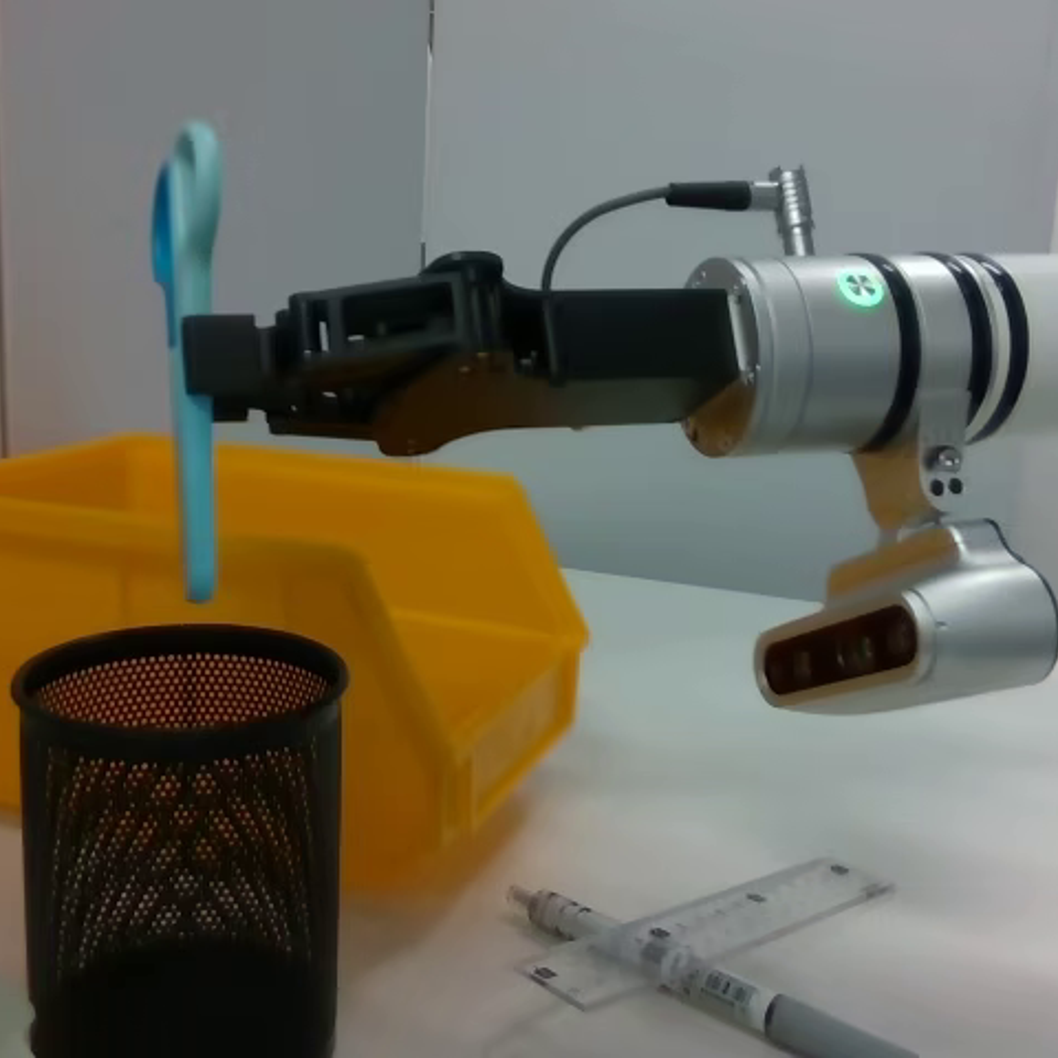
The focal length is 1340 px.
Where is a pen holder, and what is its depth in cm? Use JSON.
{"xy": [181, 748], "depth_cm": 30.2}
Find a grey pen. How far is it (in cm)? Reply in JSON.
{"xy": [783, 1019], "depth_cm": 36.8}
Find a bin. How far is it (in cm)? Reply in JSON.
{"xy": [413, 567], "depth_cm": 53.9}
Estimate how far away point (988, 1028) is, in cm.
38.4
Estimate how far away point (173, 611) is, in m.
0.44
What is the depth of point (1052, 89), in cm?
81.7
